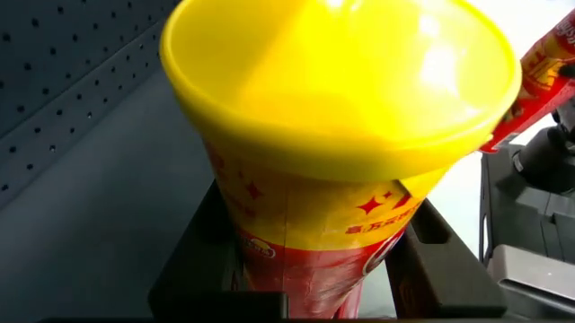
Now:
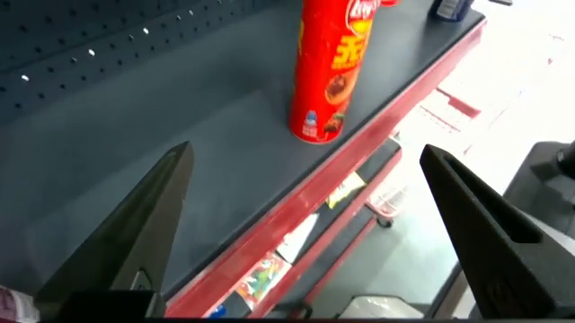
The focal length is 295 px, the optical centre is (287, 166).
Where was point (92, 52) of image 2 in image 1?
out of view
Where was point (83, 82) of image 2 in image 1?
out of view
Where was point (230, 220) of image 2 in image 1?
out of view
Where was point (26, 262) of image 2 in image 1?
out of view
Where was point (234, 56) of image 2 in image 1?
[115, 192]
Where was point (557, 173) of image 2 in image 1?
[524, 185]
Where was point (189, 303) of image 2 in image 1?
out of view
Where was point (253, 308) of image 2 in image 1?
out of view
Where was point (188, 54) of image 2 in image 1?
[29, 217]
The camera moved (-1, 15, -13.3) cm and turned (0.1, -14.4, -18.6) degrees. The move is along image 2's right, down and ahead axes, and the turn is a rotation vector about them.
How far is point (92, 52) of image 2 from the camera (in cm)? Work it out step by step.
In image 1: out of view, so can't triangulate
Depth by eye ≈ 36.6 cm
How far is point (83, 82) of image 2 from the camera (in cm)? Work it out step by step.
In image 1: out of view, so can't triangulate
Depth by eye ≈ 37.8 cm
